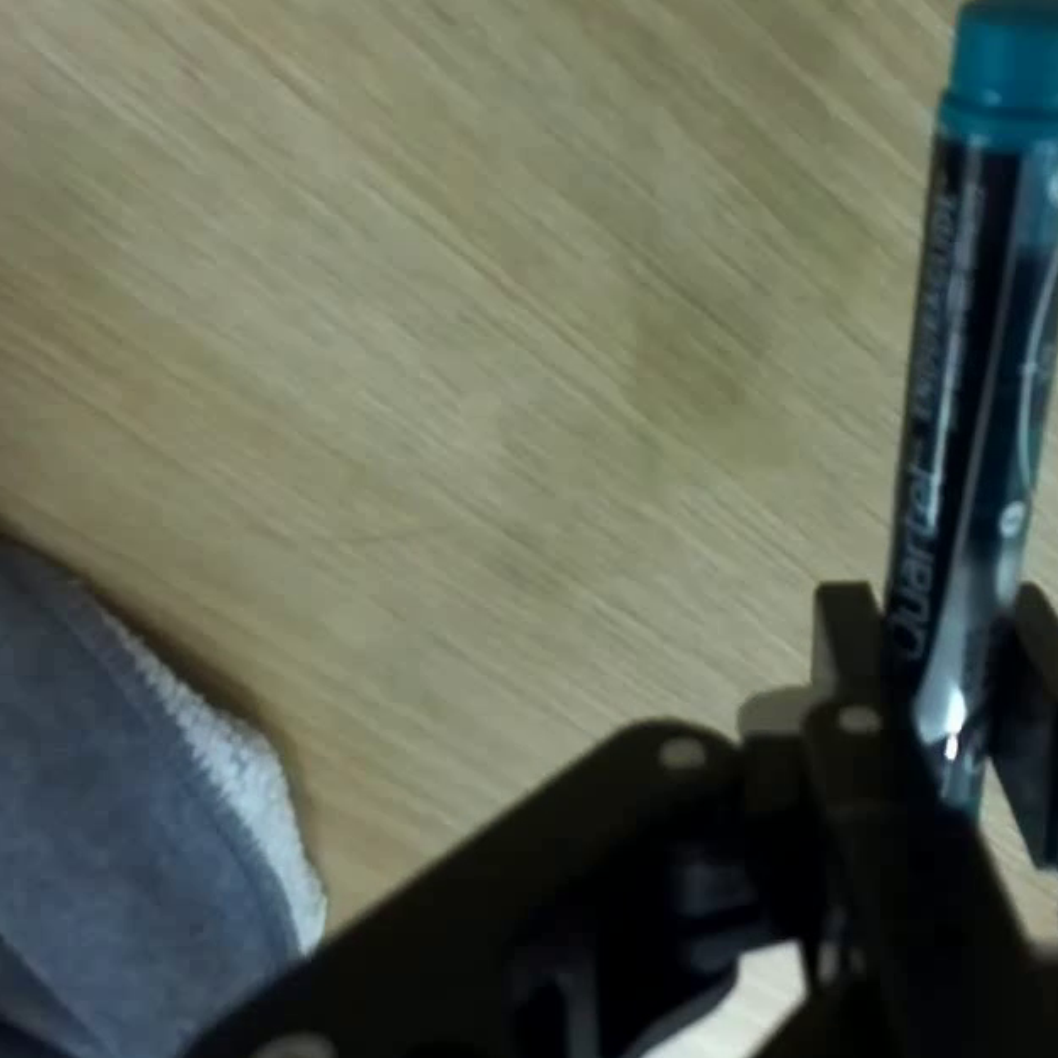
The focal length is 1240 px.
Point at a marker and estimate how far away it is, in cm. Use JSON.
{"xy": [986, 359], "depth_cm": 12.8}
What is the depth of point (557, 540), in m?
0.210
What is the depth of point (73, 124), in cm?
17.3
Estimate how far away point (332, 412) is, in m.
0.197
